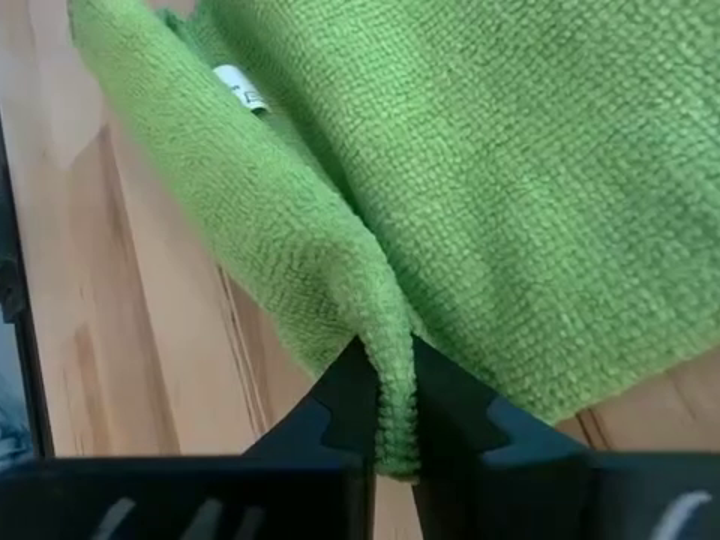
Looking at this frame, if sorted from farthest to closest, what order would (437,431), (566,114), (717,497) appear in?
(566,114) > (437,431) > (717,497)

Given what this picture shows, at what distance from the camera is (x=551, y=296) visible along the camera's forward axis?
93mm

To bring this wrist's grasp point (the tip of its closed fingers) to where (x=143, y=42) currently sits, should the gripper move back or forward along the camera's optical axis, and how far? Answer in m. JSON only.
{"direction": "forward", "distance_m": 0.030}

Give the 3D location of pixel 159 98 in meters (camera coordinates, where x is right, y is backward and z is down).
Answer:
(-0.056, -0.134, -0.048)

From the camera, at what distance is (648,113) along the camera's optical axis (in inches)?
3.56

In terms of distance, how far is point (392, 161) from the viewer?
11.4 cm

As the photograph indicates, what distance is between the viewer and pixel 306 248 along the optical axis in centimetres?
10.9

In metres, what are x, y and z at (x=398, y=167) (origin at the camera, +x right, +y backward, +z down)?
(0.009, -0.113, -0.024)

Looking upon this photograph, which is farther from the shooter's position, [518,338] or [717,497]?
[518,338]

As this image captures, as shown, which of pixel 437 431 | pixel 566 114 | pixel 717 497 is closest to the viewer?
pixel 717 497

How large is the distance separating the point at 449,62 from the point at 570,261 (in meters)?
0.057

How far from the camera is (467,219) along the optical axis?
106mm

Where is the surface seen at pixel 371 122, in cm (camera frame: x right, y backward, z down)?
(0.3, -11.8, -3.6)

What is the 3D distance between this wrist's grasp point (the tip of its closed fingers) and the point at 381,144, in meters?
0.049

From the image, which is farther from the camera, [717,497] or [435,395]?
[435,395]

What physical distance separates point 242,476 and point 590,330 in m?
0.073

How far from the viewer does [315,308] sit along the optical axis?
111 millimetres

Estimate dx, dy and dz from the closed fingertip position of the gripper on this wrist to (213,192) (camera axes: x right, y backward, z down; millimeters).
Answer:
(-44, -15, -39)

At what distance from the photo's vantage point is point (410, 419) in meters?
0.087

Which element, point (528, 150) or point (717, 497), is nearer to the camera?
point (717, 497)

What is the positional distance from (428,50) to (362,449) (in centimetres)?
9.9

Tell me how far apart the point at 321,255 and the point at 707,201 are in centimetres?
7.2

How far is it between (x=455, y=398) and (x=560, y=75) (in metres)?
0.071

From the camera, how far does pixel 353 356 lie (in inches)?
3.64

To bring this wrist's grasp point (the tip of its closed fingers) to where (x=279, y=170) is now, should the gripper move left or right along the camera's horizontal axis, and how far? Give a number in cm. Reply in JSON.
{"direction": "left", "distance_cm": 2.6}

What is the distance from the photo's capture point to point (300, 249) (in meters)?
0.110
